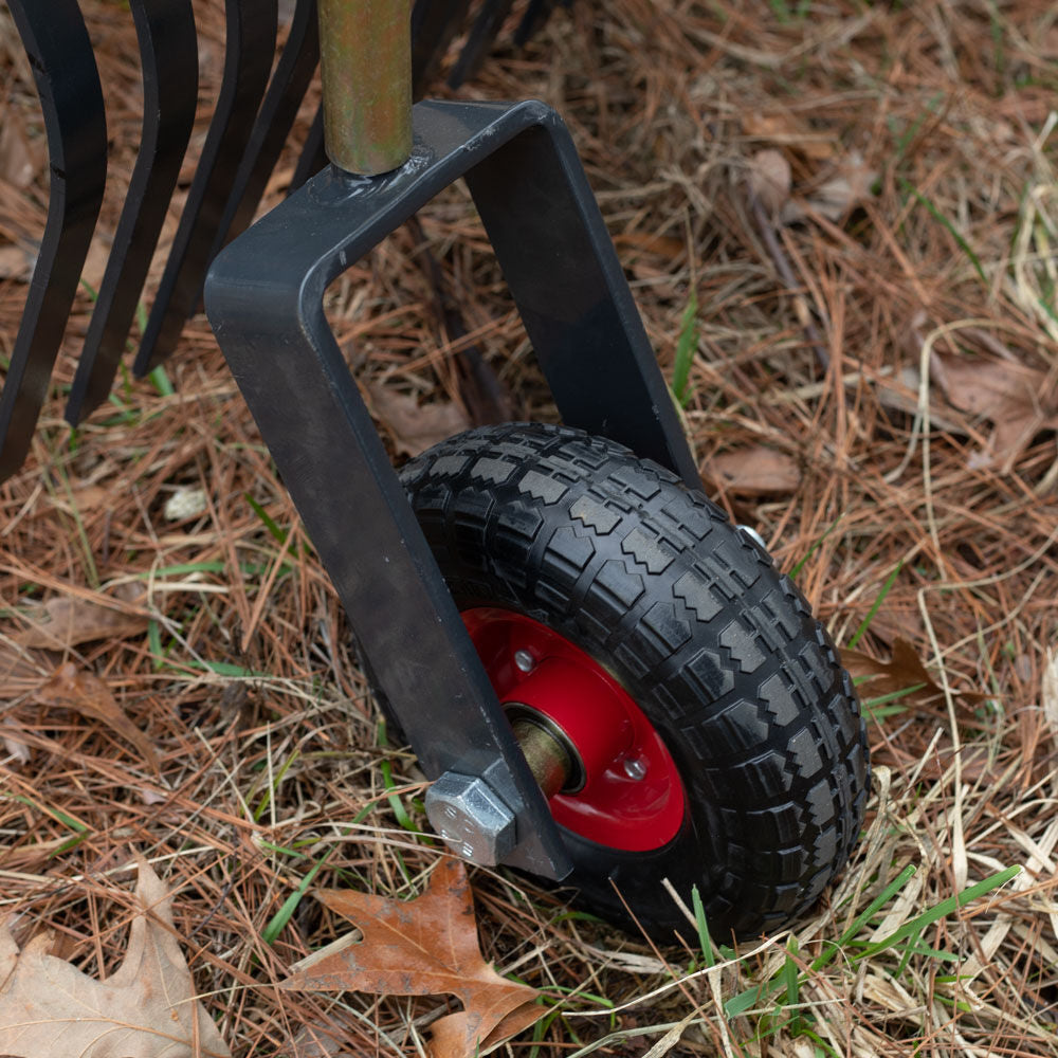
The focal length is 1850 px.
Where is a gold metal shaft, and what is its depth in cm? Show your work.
Location: (543, 755)
Endpoints: (523, 718), (561, 788)
Span in pixels = sqrt((561 - 523)^2 + (788 - 718)^2) = 80 px
Real span ≈ 3.4 cm
Depth = focal length * real span / span in pixels = 1850 * 3.4 / 80 = 78.6 cm
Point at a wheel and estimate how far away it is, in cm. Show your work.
Location: (651, 673)
Endpoints: (486, 427), (807, 906)
Span in pixels = sqrt((807 - 486)^2 + (906 - 427)^2) = 577 px
Real span ≈ 23.5 cm
Depth = focal length * real span / span in pixels = 1850 * 23.5 / 577 = 75.3 cm
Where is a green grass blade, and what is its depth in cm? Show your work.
Location: (941, 912)
Endpoints: (856, 959), (1019, 868)
Span in pixels = sqrt((1019 - 856)^2 + (959 - 868)^2) = 187 px
Real span ≈ 7.8 cm
Depth = focal length * real span / span in pixels = 1850 * 7.8 / 187 = 77.2 cm
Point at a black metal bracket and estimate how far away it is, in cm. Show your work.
Location: (348, 440)
Endpoints: (438, 107), (512, 863)
Span in pixels = sqrt((512 - 438)^2 + (863 - 107)^2) = 760 px
Real span ≈ 30.7 cm
Depth = focal length * real span / span in pixels = 1850 * 30.7 / 760 = 74.7 cm
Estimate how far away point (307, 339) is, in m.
0.692
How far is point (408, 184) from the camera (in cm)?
71.9
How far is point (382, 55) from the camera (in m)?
0.698
